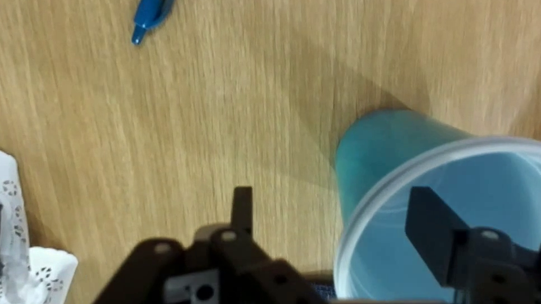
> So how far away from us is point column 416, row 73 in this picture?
Around 9.8 in.
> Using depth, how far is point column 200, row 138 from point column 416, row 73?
Approximately 5.4 in.
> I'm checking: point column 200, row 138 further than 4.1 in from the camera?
Yep.
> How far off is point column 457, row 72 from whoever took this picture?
That's 9.8 in.
